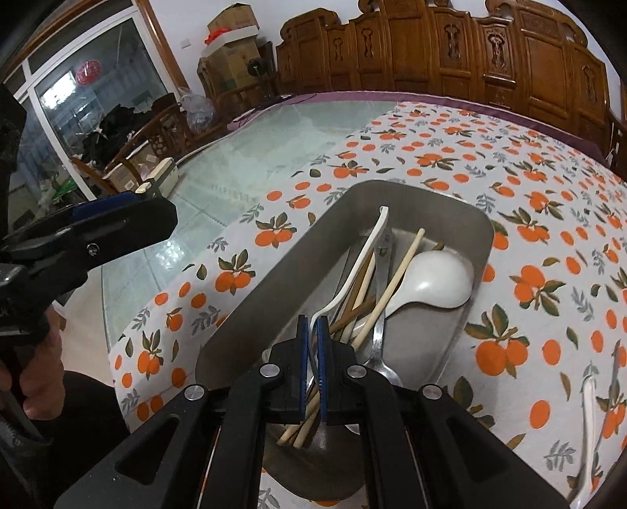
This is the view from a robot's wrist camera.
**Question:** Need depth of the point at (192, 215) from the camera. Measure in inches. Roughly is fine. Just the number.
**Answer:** 15

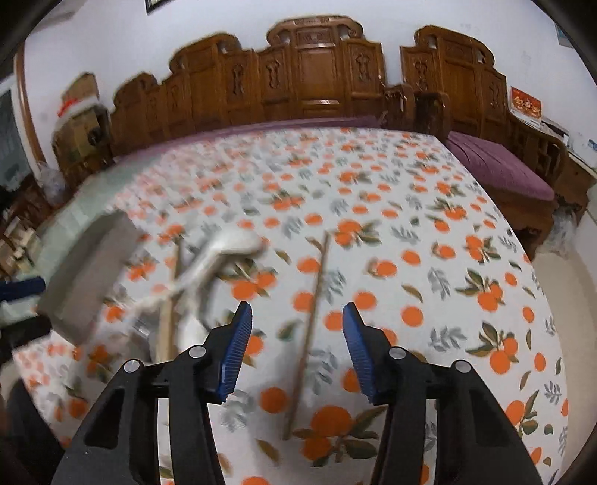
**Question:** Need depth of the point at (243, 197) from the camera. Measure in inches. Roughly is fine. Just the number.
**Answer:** 14

